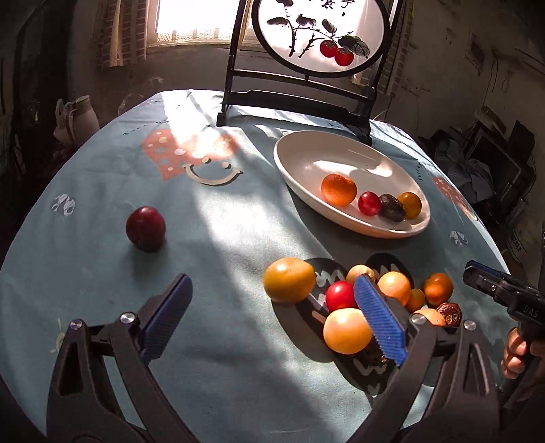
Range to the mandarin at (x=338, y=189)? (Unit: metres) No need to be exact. 0.23 metres
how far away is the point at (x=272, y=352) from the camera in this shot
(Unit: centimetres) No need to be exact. 14 centimetres
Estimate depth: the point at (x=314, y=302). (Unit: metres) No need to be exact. 0.17 metres
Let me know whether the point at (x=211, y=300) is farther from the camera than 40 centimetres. Nope
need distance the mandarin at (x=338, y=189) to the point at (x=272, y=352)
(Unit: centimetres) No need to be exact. 18 centimetres
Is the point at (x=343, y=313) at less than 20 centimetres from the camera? Yep
